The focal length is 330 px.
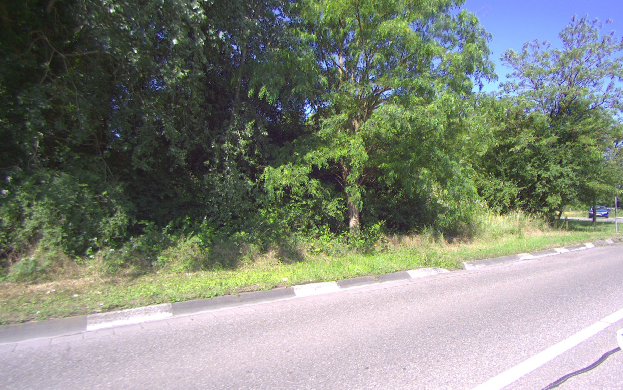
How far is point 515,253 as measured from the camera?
34.1 ft

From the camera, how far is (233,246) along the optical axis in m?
8.94

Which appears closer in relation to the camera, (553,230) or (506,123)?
(553,230)

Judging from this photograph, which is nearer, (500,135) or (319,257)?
(319,257)

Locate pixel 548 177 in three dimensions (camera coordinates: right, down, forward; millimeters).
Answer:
(14030, -975, 19715)

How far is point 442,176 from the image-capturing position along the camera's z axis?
12.2 meters

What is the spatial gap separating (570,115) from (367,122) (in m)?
17.7

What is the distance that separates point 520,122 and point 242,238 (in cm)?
2163

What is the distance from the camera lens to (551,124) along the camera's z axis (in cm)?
2132

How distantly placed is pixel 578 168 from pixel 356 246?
55.1 feet

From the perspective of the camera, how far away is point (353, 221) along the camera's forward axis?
13813 millimetres

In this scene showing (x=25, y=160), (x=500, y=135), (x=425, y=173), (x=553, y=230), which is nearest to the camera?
(x=25, y=160)

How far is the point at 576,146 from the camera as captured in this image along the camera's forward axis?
20.1m

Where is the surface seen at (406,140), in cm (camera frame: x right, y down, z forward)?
(365, -203, 1286)

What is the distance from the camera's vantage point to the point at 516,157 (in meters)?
20.8

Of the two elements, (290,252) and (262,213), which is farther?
(262,213)

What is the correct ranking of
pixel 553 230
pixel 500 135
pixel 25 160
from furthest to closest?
pixel 500 135 → pixel 553 230 → pixel 25 160

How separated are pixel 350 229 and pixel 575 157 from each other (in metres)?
15.3

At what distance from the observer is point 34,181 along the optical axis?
24.6ft

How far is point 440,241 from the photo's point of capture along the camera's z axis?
12.0 meters

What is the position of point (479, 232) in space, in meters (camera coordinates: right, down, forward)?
(6.97, 1.48, 13.80)

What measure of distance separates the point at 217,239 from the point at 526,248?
989 cm

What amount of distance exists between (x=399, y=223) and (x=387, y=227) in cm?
274
